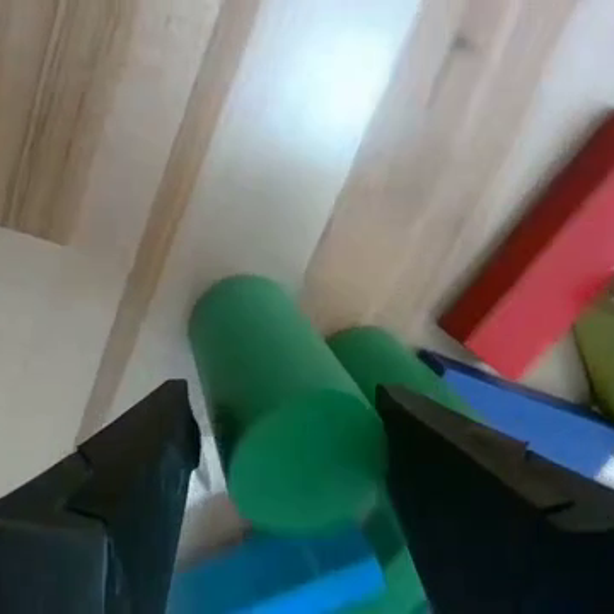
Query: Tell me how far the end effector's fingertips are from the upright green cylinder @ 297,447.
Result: Around 19 millimetres, I'd say.
